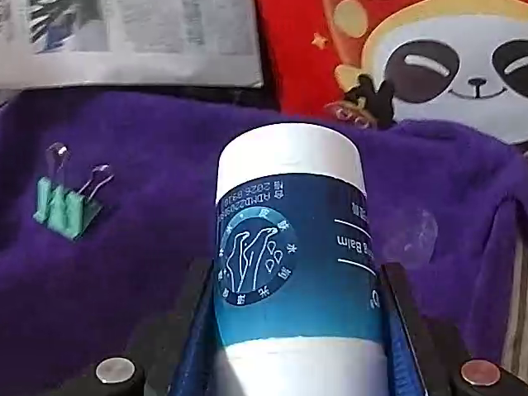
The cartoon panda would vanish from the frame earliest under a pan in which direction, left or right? left
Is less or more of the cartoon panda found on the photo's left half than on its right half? less
